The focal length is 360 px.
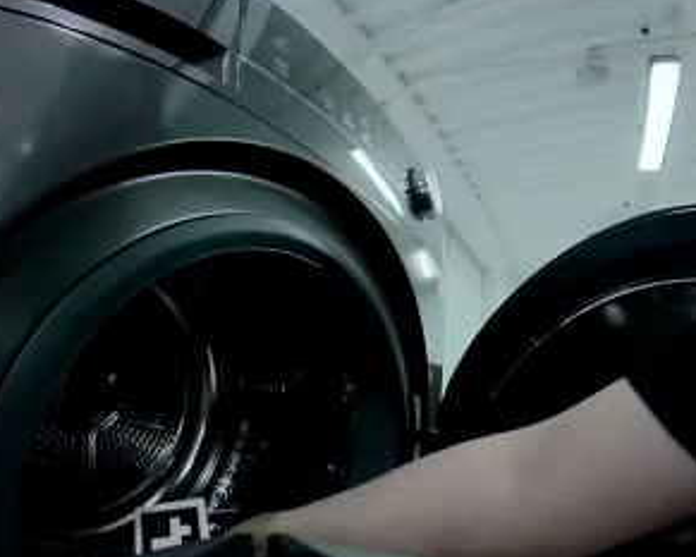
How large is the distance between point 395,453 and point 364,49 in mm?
2450

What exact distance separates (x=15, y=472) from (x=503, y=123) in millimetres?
3484

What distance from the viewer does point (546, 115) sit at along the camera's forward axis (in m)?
2.822

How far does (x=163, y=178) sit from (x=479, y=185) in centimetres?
418.1

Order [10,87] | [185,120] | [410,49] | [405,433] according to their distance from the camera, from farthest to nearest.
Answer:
[410,49] → [405,433] → [185,120] → [10,87]

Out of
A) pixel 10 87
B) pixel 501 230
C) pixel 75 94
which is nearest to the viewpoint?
pixel 10 87

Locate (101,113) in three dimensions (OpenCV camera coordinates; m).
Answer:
(-0.101, -0.078, 0.131)

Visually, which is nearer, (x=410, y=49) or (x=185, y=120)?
(x=185, y=120)

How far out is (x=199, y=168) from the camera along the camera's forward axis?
0.184 metres

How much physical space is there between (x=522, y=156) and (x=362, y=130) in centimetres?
361.9

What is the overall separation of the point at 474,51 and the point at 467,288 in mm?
2916

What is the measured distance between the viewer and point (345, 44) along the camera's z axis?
207.4 centimetres

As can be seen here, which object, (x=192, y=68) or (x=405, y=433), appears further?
(x=405, y=433)

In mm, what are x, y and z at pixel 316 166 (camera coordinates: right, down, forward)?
(-20, -78, 253)

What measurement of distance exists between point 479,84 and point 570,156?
1.324 metres

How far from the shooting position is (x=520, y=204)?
4251 mm

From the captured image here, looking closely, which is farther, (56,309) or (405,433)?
(405,433)

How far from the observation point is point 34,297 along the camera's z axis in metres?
0.106

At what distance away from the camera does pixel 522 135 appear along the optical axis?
308.8 centimetres

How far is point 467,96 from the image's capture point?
8.914 feet

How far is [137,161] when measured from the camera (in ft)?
0.481

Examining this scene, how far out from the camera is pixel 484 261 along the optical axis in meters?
5.289

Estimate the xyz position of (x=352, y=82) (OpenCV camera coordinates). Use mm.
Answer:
(10, -184, 335)
